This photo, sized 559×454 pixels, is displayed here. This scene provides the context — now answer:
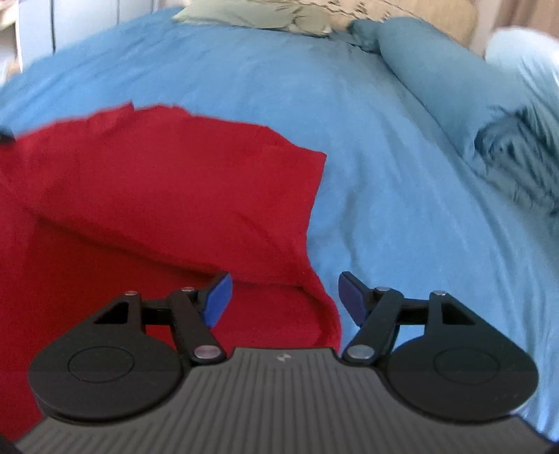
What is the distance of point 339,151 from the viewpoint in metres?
0.30

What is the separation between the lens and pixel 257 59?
462mm

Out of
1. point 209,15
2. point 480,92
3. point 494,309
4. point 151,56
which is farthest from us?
point 209,15

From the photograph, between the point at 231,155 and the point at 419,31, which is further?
the point at 419,31

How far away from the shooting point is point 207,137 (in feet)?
0.84

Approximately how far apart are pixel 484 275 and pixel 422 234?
0.310 feet

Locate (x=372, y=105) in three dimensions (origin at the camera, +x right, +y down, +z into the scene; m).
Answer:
(0.156, -0.196, 0.401)

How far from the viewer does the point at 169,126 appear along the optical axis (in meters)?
0.26

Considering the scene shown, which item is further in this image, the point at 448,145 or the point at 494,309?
the point at 448,145

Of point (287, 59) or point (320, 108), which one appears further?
point (287, 59)

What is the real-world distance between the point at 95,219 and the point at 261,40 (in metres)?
0.70

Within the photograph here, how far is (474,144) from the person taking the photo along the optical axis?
1.110 ft

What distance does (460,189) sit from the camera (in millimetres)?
297

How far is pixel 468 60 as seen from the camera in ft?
1.12

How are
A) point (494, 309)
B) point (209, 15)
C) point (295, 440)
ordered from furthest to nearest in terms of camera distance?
1. point (209, 15)
2. point (494, 309)
3. point (295, 440)

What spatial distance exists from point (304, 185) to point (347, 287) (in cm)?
12.4

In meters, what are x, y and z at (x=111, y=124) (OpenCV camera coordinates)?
(-0.201, -0.111, 0.244)

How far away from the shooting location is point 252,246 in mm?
183

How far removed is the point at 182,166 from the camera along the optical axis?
0.22m

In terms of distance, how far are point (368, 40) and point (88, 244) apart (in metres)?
1.16

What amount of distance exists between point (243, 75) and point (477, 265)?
452mm

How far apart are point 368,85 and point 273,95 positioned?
0.24 m

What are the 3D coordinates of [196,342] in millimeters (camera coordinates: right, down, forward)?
(-23, 33, 61)
